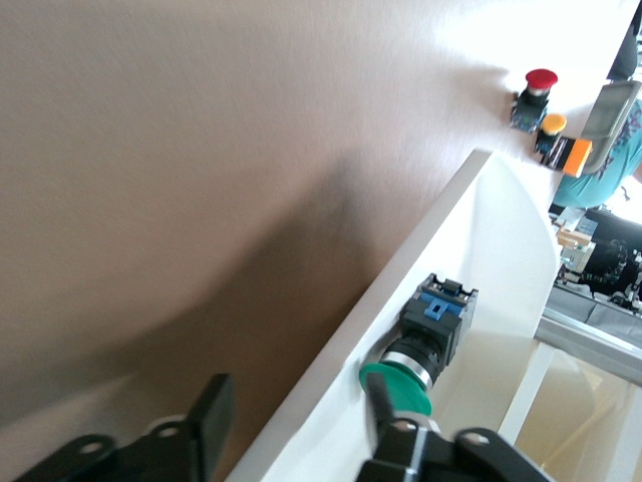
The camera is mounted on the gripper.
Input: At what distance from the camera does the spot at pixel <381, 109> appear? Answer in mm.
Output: about 264mm
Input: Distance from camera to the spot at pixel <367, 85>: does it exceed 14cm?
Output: yes
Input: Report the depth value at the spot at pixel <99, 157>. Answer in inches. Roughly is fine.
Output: about 5in
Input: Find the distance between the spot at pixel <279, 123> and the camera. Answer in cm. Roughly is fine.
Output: about 19cm
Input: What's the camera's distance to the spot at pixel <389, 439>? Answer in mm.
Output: about 108mm
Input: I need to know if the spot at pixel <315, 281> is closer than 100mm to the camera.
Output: no
